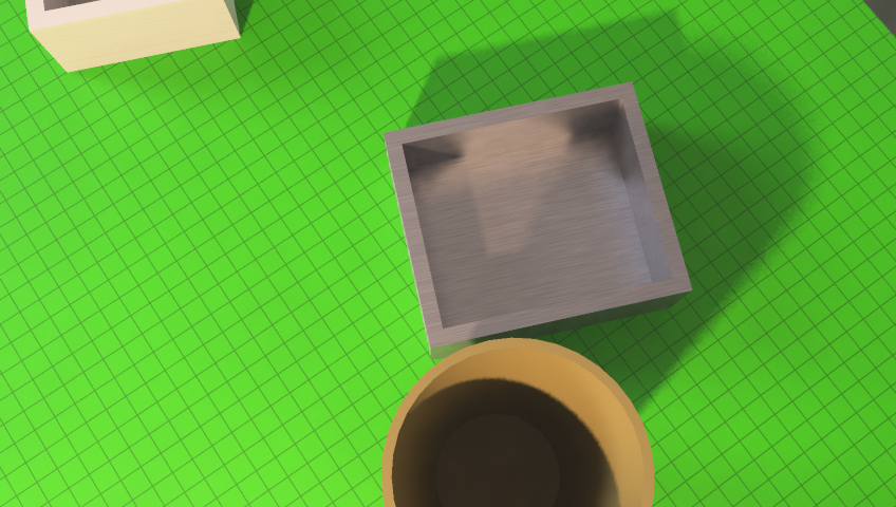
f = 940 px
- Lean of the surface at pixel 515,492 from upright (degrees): 90
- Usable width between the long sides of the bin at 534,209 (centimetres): 7.6
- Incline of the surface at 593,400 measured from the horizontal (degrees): 84
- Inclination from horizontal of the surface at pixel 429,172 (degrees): 0
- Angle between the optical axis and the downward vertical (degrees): 14
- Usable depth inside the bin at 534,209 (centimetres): 3.1
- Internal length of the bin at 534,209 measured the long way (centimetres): 9.1
